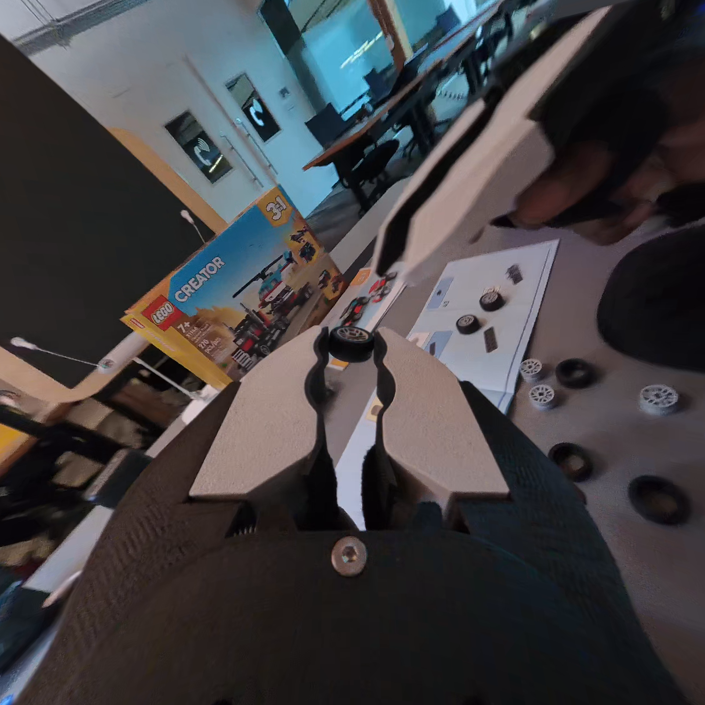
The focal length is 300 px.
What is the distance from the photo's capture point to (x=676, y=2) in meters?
0.07

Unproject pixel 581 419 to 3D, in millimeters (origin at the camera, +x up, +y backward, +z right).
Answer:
(-43, -189, 146)

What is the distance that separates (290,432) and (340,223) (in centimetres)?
388.4

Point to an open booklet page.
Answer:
(534, 274)

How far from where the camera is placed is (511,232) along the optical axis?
364 mm

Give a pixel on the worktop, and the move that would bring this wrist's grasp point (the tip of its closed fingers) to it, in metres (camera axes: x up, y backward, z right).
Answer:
(643, 563), offset (-0.107, 0.007, 0.135)

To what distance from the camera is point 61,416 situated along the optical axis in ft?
4.13

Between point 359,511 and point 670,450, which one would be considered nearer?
point 670,450

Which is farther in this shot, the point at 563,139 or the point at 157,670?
the point at 563,139

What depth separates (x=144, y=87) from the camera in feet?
11.59

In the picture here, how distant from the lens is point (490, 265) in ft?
1.13

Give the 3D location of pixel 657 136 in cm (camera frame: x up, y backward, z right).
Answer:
(6.8, -9.3, 9.6)

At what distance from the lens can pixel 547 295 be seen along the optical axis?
0.884 feet

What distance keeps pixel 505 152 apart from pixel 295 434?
3.97 inches

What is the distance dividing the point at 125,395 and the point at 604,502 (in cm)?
269.6

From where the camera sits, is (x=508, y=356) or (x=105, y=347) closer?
(x=508, y=356)

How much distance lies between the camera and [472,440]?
7.4cm

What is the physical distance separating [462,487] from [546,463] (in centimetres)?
2.2

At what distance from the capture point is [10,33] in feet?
8.63
